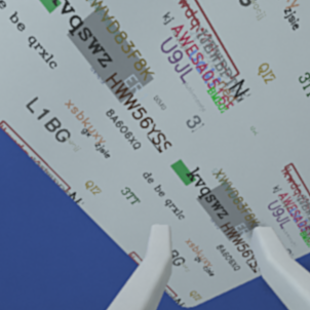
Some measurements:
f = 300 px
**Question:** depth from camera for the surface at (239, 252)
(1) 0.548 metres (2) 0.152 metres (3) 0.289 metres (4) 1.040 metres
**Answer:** (3) 0.289 metres

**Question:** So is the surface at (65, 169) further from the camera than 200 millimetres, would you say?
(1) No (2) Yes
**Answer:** (2) Yes

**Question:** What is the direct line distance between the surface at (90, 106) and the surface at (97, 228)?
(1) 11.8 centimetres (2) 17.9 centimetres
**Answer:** (1) 11.8 centimetres

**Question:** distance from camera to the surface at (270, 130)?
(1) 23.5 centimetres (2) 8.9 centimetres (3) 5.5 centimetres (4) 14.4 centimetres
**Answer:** (1) 23.5 centimetres

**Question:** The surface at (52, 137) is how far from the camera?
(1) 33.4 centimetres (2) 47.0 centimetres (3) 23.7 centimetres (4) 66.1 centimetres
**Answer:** (3) 23.7 centimetres

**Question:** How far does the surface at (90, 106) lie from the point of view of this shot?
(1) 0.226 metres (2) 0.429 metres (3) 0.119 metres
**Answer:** (1) 0.226 metres

